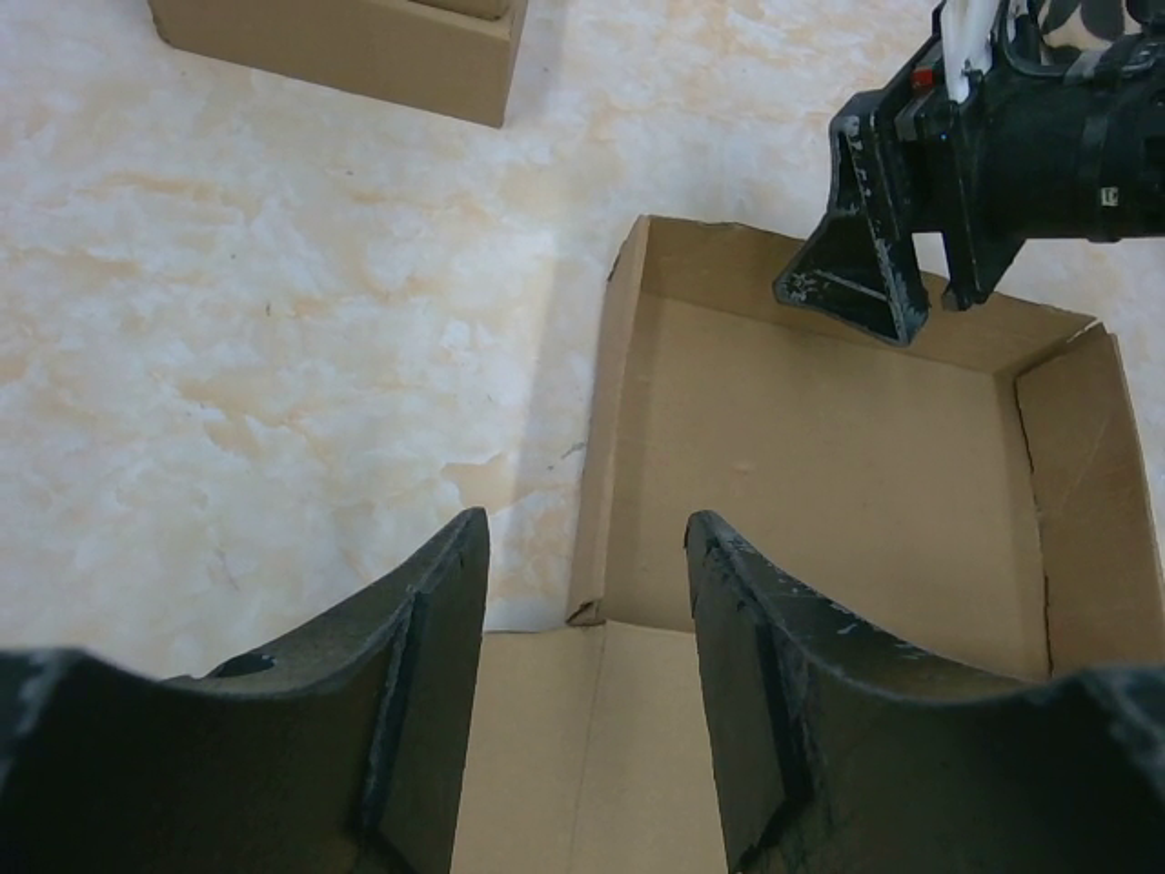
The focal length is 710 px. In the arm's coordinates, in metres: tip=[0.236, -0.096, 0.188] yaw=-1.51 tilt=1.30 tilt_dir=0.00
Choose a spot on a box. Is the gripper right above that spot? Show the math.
Box: pixel (406, 53)
Where the gripper would land: (515, 643)
Error right in the image ≈ -0.077 m
Error up in the image ≈ 0.289 m
Image right, in the arm's axes = (cos(yaw), sin(yaw)) = (cos(-1.51), sin(-1.51)) = (0.061, -0.998)
Image up, in the arm's axes = (-sin(yaw), cos(yaw)) = (0.998, 0.061)
Move = error right · image right + error up · image up = -0.077 · (0.061, -0.998) + 0.289 · (0.998, 0.061) = (0.284, 0.094) m
Goal = tip + move = (0.236, -0.096) + (0.284, 0.094) = (0.520, -0.002) m
Length of the move = √(0.284² + 0.094²) = 0.299 m
Lined up (within 0.02 m)? 0.299 ≥ 0.02, so no
